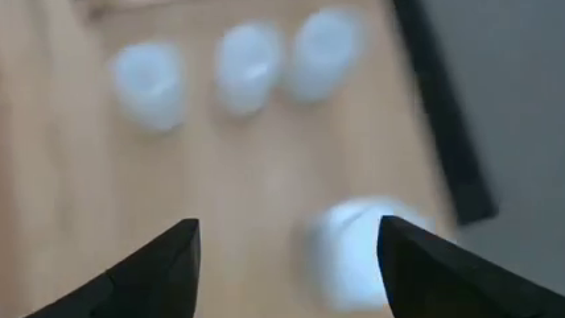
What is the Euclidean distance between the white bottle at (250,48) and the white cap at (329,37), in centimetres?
~4.2 centimetres

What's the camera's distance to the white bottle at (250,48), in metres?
Around 0.224 metres.

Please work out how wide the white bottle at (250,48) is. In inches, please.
Looks like 1.3 inches.

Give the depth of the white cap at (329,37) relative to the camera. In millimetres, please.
225 millimetres, roughly.

